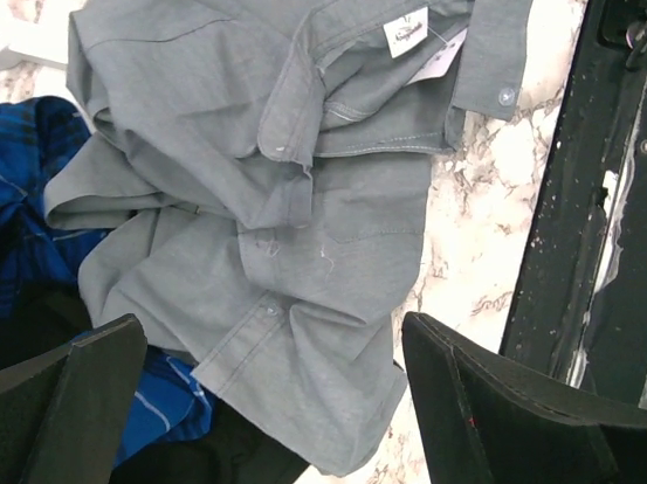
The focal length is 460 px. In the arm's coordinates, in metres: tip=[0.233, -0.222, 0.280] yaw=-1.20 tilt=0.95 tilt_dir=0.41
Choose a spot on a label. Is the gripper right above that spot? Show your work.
Label: at (405, 32)
Going straight down, the gripper lands at: (298, 310)
Error right in the picture ≈ 0.079 m
Error up in the picture ≈ 0.196 m
Picture right, in the arm's axes = (cos(yaw), sin(yaw)) = (cos(-1.20), sin(-1.20)) = (0.362, -0.932)
Picture up, in the arm's axes = (-sin(yaw), cos(yaw)) = (0.932, 0.362)
Move = error right × picture right + error up × picture up = 0.079 × (0.362, -0.932) + 0.196 × (0.932, 0.362) = (0.211, -0.003) m
Target = tip + move = (0.233, -0.222) + (0.211, -0.003) = (0.444, -0.225) m
Distance to move = √(0.211² + (-0.003)²) = 0.211 m
Lined up (within 0.02 m)? 0.211 ≥ 0.02, so no
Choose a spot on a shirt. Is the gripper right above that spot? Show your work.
Shirt: at (265, 140)
Going straight down, the gripper lands at: (298, 310)
Error right in the picture ≈ -0.018 m
Error up in the picture ≈ 0.110 m
Picture right, in the arm's axes = (cos(yaw), sin(yaw)) = (cos(-1.20), sin(-1.20)) = (0.362, -0.932)
Picture up, in the arm's axes = (-sin(yaw), cos(yaw)) = (0.932, 0.362)
Move = error right × picture right + error up × picture up = -0.018 × (0.362, -0.932) + 0.110 × (0.932, 0.362) = (0.096, 0.057) m
Target = tip + move = (0.233, -0.222) + (0.096, 0.057) = (0.329, -0.165) m
Distance to move = √(0.096² + 0.057²) = 0.112 m
Lined up (within 0.02 m)? 0.112 ≥ 0.02, so no
